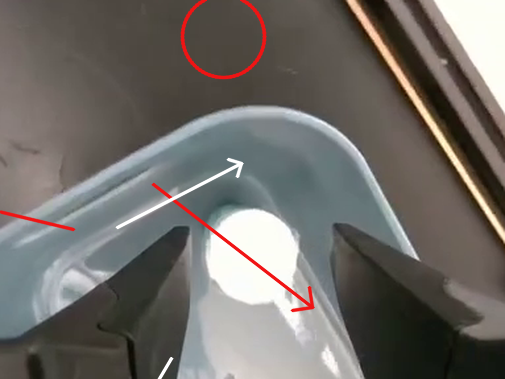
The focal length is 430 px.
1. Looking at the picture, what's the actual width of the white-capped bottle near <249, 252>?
0.028 m.
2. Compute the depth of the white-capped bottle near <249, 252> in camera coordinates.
0.131 m.
